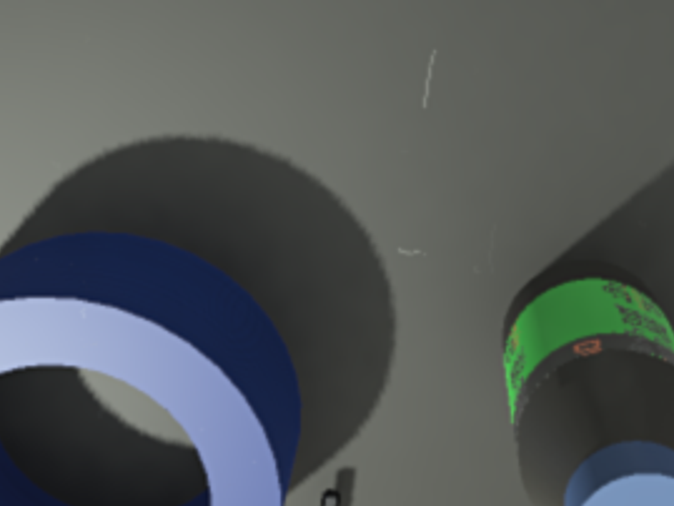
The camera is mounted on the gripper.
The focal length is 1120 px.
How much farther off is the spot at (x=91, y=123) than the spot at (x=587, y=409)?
6.5 centimeters.
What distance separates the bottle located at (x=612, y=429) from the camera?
24.2 centimeters.
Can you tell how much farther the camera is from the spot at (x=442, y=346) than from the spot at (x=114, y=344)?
4.6 centimeters.
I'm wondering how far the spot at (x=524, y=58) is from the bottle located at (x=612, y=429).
10.6 centimeters.
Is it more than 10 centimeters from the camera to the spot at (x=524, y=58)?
Yep.
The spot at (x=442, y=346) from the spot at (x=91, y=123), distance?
11.8 centimeters.
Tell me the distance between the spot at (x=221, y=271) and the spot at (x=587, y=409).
12.1 centimeters.
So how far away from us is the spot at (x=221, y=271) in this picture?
32.5 centimeters.
